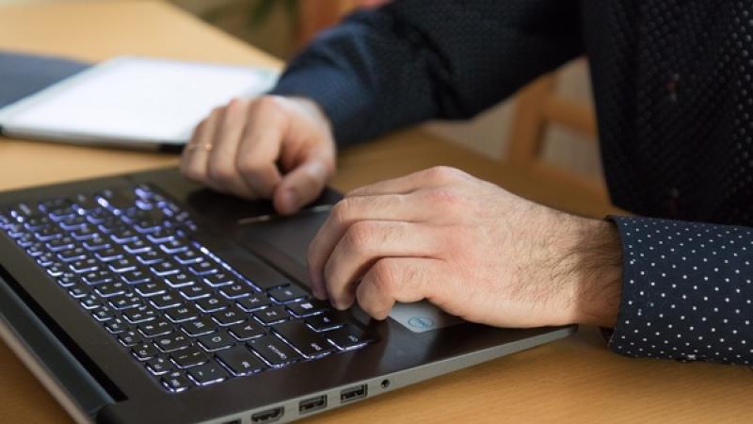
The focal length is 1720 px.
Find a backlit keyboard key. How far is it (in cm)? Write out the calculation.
Location: (274, 350)
Edge pixels: (249, 341), (297, 359)
Apparent span = sqrt((297 - 249)^2 + (359 - 341)^2) = 51 px
Physical span: about 2.9 cm
Depth = focal length * physical span / apparent span = 1720 * 2.9 / 51 = 97.8 cm
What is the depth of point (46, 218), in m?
1.136
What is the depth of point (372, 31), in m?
1.452
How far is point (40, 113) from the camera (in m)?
1.375
